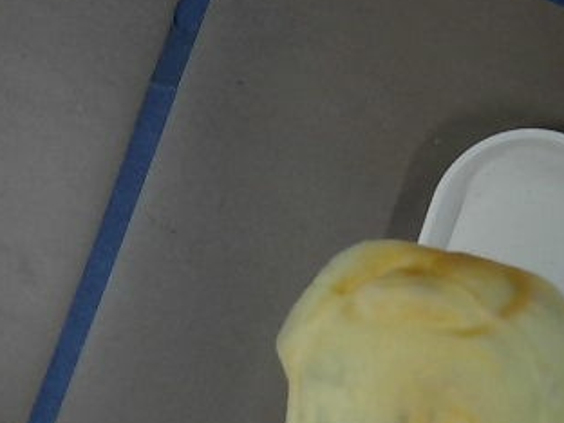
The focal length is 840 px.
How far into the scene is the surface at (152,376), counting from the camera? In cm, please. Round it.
32
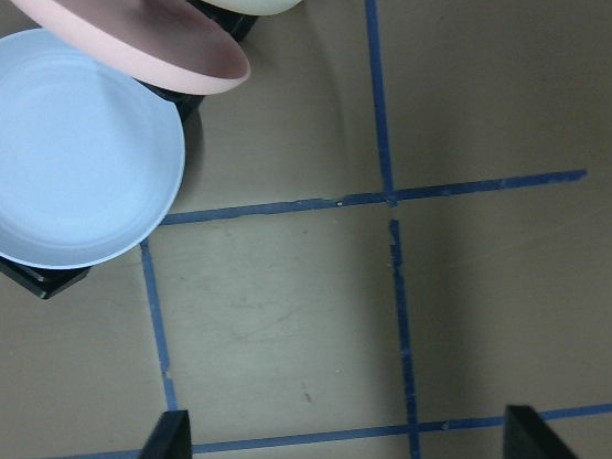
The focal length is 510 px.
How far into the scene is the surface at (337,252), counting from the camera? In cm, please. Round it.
49
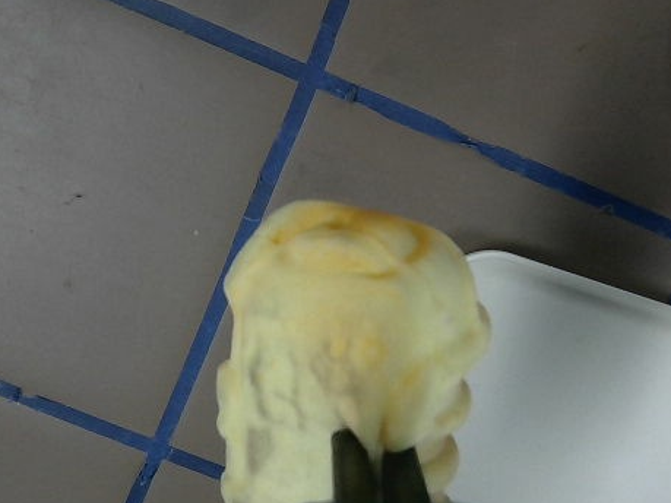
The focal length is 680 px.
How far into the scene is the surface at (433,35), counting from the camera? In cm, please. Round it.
35
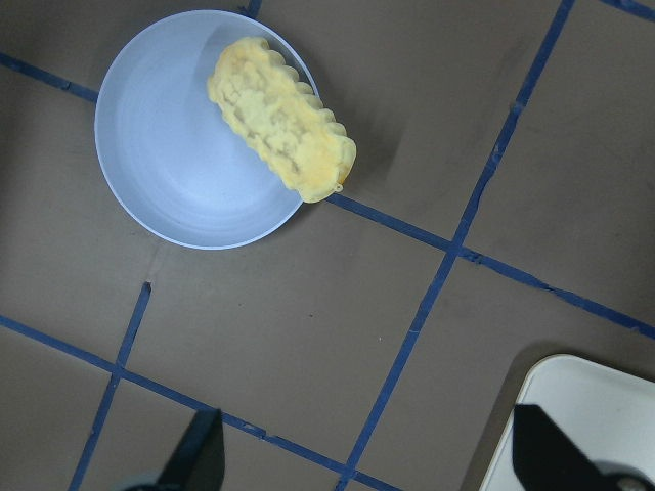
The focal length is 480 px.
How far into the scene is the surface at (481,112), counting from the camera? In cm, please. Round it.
41
